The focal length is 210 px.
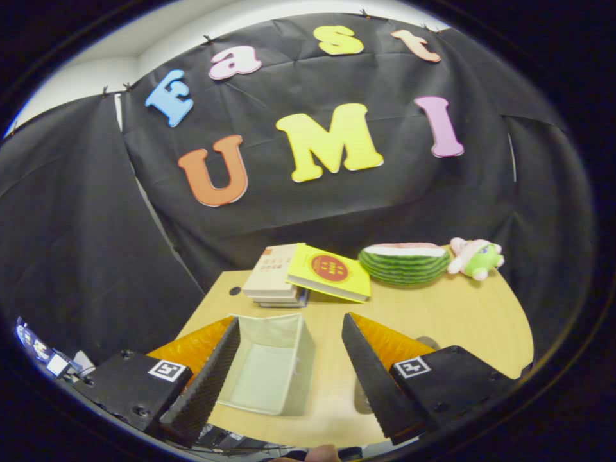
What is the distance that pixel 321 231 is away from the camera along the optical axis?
34.47 inches

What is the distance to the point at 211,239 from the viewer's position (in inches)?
38.45

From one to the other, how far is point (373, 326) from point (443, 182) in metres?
0.839

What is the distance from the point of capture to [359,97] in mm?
621

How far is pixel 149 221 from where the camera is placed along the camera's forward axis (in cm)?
90.0

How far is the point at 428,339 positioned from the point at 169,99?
145.8cm

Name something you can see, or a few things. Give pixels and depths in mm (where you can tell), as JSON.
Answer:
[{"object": "pale grey-green fabric storage box", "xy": [270, 366], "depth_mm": 428}, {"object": "watermelon-slice toy", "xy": [405, 262], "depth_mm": 559}, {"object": "small pink-and-green plush", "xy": [477, 258]}, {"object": "wooden table", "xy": [448, 314], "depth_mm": 452}, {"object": "yellow book", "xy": [329, 269], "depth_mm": 635}]

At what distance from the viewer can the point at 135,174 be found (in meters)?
0.837

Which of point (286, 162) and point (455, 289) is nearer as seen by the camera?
point (455, 289)

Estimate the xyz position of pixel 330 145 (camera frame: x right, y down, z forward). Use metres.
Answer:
(0.089, -0.369, 0.729)

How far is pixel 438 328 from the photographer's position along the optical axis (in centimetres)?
41.9

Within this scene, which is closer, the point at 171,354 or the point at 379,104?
the point at 171,354

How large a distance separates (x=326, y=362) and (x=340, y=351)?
4.6cm

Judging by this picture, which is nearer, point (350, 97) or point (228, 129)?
point (350, 97)

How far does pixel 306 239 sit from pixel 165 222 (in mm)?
809

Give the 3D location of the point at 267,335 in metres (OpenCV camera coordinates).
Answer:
(-0.095, 0.293, 0.450)

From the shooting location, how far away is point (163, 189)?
0.879 m

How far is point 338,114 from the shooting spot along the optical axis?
66.8cm
